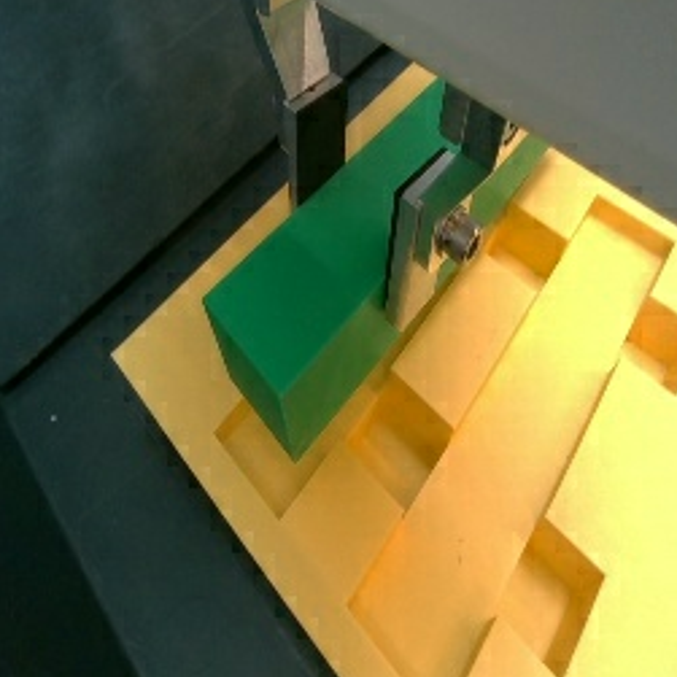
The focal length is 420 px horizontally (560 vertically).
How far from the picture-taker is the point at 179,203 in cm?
28.5

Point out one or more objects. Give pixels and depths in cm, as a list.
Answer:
- board (548, 397): 18.5 cm

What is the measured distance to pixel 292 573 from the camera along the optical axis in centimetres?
14.9

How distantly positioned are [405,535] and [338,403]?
0.049m

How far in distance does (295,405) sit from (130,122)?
0.730 feet

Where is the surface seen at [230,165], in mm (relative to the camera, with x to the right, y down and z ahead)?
(-78, -94, 304)

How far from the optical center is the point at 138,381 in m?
0.183

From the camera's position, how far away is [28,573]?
16.9cm

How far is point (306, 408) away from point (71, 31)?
24.5 centimetres

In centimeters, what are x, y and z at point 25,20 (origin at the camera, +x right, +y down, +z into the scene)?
(-17.8, -13.6, 23.6)

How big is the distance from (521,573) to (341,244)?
0.124m

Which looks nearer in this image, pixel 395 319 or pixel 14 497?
pixel 395 319

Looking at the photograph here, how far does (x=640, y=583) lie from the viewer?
0.474ft

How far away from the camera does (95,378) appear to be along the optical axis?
0.245 m

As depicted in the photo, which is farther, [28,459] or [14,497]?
[28,459]

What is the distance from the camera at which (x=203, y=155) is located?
0.293m

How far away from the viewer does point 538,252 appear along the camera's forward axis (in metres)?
0.226

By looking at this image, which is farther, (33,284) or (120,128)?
(120,128)
